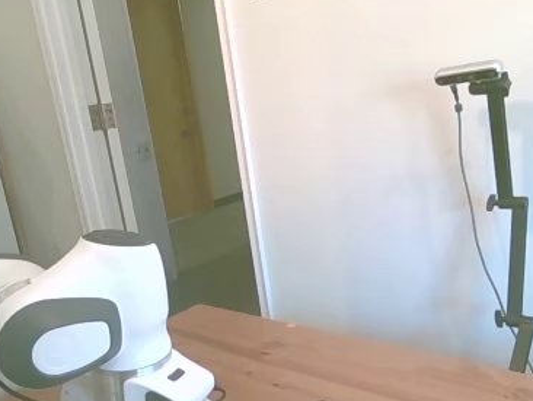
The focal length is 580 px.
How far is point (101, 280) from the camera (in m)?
0.537
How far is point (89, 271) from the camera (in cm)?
53.4
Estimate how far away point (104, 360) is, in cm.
53.7
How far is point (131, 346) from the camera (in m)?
0.570
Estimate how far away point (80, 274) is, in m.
0.529
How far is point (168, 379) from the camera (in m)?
0.587
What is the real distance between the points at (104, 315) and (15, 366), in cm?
8.3
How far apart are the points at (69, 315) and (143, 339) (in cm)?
9.2
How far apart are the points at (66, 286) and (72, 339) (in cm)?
4.8
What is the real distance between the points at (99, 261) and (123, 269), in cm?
2.2
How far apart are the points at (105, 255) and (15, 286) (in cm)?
8.4
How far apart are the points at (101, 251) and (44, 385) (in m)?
0.129
